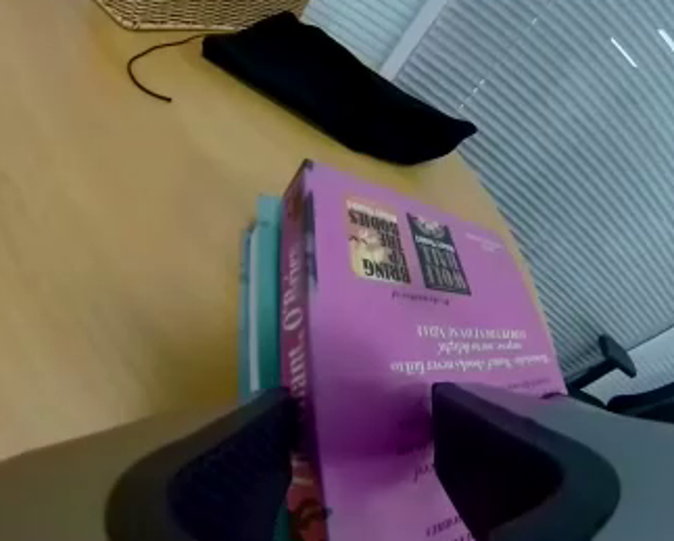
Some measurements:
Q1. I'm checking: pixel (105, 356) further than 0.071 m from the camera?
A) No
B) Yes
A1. B

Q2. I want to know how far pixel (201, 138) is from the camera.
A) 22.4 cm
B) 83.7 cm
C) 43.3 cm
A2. A

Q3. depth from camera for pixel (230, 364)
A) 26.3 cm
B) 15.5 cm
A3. B

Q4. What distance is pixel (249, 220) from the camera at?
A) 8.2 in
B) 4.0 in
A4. A

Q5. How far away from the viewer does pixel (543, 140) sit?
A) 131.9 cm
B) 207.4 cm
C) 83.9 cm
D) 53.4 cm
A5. D

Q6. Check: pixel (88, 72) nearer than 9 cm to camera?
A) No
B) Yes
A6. A

